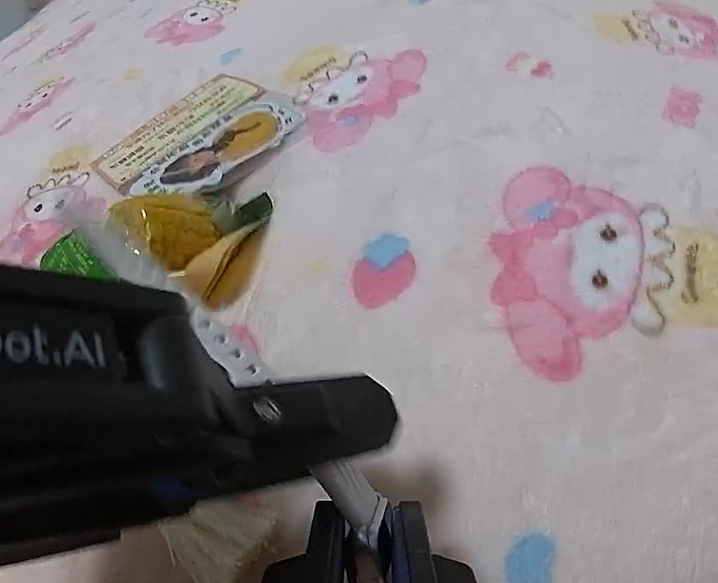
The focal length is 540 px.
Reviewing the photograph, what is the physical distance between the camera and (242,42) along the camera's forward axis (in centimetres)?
35.2

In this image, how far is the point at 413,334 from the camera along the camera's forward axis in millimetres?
180

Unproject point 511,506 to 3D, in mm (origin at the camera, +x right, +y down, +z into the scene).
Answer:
(43, 60, 138)

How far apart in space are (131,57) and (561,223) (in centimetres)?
38.2

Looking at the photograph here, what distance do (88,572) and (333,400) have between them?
13.5cm

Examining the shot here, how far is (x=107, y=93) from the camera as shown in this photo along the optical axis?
1.193 ft

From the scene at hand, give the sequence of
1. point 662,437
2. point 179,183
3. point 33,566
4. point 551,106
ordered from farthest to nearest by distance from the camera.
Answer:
point 179,183 > point 551,106 > point 33,566 > point 662,437

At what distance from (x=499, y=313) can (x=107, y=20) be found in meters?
0.57

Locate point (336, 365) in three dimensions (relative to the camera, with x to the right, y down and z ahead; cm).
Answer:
(-0.8, 2.5, 18.2)

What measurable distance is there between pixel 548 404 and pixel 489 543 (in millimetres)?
46

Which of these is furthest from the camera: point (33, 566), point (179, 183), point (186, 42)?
point (186, 42)

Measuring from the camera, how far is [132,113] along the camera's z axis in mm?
331

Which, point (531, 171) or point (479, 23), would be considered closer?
point (531, 171)

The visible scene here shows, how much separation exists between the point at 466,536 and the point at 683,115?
20.9 cm

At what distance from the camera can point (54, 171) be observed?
0.32 metres

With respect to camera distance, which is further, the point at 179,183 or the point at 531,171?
the point at 179,183

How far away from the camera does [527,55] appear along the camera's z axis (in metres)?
0.26

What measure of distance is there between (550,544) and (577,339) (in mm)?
66

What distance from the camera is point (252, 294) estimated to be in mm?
213

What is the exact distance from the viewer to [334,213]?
0.742 ft

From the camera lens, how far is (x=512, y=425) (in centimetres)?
15.1

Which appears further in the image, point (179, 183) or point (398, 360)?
point (179, 183)

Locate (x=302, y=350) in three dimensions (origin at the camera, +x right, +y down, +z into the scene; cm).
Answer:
(-2.0, 2.1, 19.0)
